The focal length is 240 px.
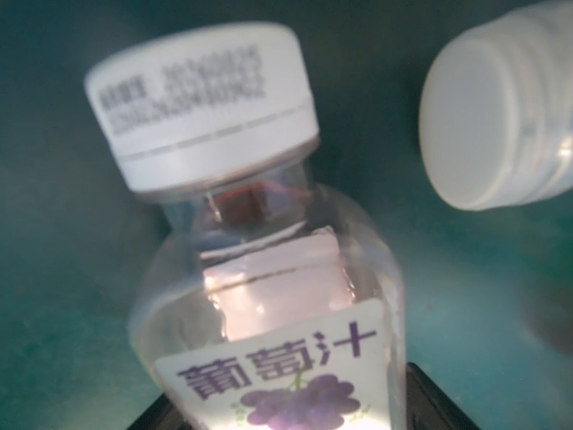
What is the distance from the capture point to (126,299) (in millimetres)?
95

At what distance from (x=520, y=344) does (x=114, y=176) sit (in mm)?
211

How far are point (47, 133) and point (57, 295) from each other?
55mm

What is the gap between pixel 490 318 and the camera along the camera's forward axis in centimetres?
11.7

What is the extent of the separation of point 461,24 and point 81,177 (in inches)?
4.64

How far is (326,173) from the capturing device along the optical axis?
81 mm

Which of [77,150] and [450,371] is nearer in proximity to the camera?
[77,150]

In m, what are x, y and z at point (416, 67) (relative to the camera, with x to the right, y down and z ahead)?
(0.039, -0.041, 0.070)

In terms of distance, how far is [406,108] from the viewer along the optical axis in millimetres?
75

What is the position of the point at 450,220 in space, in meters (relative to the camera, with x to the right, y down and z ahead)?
(0.066, 0.002, 0.092)

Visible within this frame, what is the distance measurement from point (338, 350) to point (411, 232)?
0.056 metres

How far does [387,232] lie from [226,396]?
7.3 centimetres

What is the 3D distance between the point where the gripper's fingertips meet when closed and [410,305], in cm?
5.7

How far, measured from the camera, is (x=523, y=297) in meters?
0.113

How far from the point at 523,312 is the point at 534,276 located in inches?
0.90

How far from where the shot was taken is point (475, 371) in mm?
134

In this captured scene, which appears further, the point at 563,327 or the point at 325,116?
the point at 563,327

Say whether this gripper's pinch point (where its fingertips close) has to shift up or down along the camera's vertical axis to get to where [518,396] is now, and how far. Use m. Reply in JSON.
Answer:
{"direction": "down", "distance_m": 0.063}

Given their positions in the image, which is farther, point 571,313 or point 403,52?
point 571,313

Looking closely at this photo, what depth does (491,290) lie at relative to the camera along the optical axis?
0.358ft

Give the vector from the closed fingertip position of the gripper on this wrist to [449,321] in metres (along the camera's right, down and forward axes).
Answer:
(0.077, -0.004, 0.023)

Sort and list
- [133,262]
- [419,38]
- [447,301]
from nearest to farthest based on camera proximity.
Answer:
1. [419,38]
2. [133,262]
3. [447,301]

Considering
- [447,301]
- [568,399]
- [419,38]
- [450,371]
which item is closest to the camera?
[419,38]

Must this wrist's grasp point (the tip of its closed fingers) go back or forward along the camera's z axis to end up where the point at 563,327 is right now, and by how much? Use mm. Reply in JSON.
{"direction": "forward", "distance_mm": 33}

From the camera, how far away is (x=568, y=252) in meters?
0.103

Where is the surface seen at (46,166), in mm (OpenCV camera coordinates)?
(-69, -13, 75)

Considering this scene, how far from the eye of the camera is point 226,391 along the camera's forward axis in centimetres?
6.2
